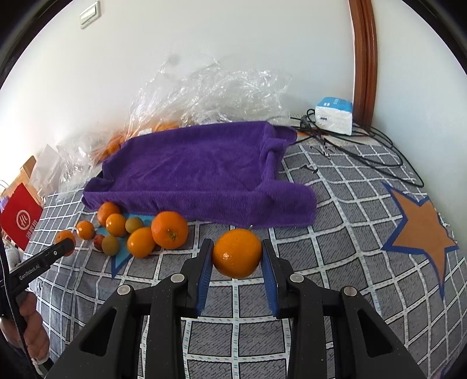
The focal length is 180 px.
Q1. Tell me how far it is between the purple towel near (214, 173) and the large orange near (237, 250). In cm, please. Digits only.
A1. 18.8

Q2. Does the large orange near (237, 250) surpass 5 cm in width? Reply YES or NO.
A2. NO

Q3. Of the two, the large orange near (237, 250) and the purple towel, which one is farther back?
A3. purple towel

